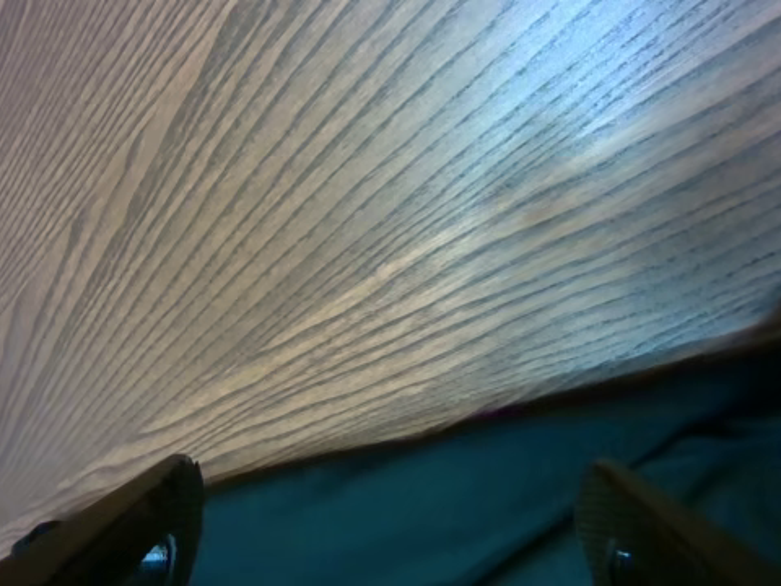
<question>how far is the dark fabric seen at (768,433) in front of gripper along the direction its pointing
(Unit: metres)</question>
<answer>0.069 m</answer>
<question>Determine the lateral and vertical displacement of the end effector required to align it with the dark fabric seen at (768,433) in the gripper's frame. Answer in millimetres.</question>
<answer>127 mm to the right, 46 mm down</answer>
